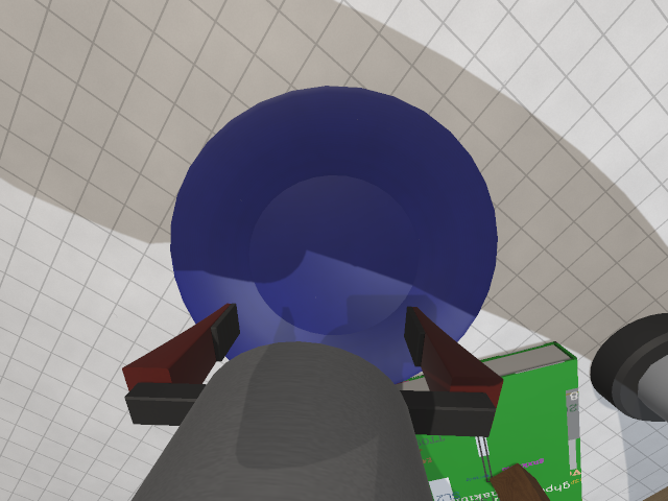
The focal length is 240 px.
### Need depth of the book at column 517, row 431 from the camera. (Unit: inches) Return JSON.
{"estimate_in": 7.9}

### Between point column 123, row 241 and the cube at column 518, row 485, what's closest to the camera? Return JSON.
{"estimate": "point column 123, row 241"}

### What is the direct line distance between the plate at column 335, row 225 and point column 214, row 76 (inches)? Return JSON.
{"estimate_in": 4.4}

